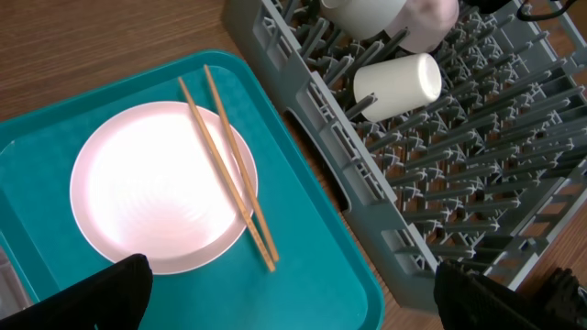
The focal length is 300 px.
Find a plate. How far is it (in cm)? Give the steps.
Position in the image: (153, 209)
Opposite edges: (110, 118), (183, 270)
Size in the image = √((183 − 110)² + (270 − 118)²) = 169 px
Physical size ≈ 17.9 cm
Distance from the camera = focal length × physical size ÷ size in the image = 300 × 17.9 ÷ 169 = 31.8 cm
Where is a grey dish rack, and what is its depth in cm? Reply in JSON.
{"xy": [459, 174], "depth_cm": 43.2}
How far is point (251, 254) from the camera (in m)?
0.35
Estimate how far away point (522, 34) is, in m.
0.54
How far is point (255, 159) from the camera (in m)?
0.38
